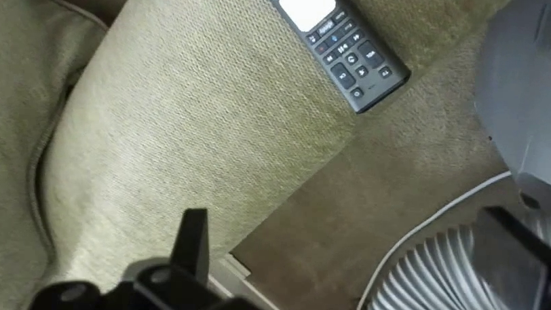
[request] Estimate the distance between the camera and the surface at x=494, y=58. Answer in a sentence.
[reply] The estimated depth of the surface at x=494, y=58 from the camera is 807 mm.
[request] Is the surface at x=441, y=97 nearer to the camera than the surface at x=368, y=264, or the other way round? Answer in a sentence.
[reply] Of the surface at x=441, y=97 and the surface at x=368, y=264, the one nearer the lens is the surface at x=441, y=97.
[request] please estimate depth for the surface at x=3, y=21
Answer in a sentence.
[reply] From the lens, the surface at x=3, y=21 is about 573 mm away.
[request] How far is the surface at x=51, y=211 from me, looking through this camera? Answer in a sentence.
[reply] The camera sees the surface at x=51, y=211 at a depth of 573 mm.
